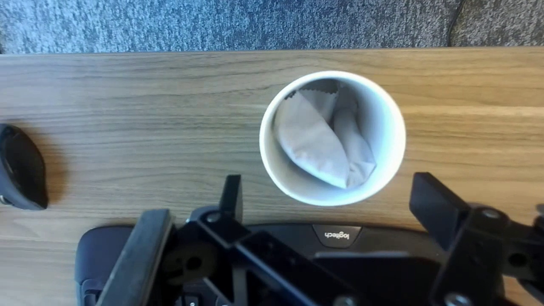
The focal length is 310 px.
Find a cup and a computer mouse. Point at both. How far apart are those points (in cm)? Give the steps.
Cup: pixel (327, 192), depth ≈ 20.7 cm
Computer mouse: pixel (23, 192), depth ≈ 34.2 cm
Difference across the image ≈ 31.0 cm
Depth difference = 34.2 - 20.7 = 13.5 cm
Distance = sqrt(difference across the image^2 + depth difference^2) = sqrt(31.0^2 + 13.5^2) = 33.8 cm
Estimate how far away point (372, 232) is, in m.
0.31
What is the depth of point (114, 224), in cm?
37.5
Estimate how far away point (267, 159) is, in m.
0.20
